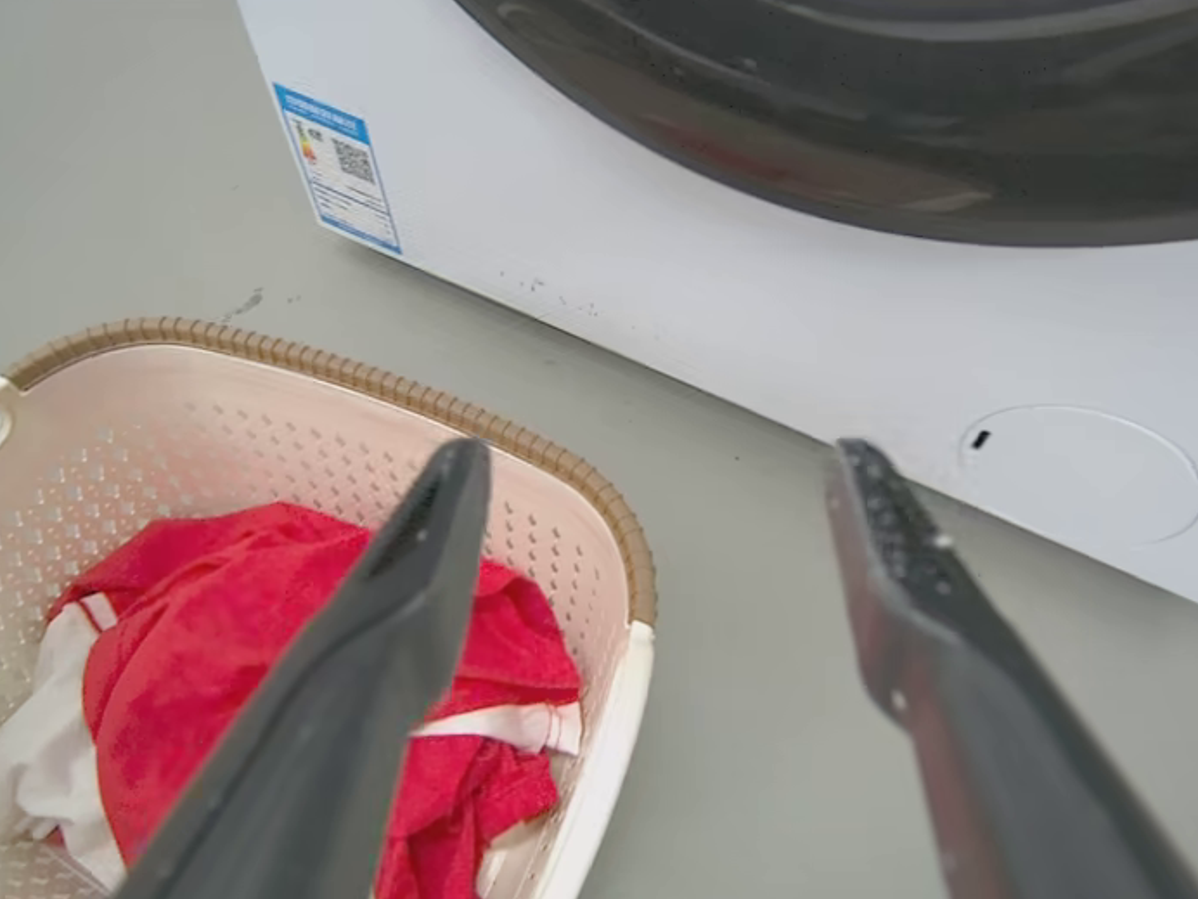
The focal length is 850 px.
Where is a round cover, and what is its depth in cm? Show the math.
Location: (1084, 475)
Opposite edges: (968, 431), (1195, 521)
Size in the image = √((1195 − 968)² + (521 − 431)²) = 244 px
Physical size ≈ 12.0 cm
Distance from the camera = focal length × physical size ÷ size in the image = 850 × 12.0 ÷ 244 = 41.8 cm
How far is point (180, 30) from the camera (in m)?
0.810
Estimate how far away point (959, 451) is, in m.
0.463
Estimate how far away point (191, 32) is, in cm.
80.7
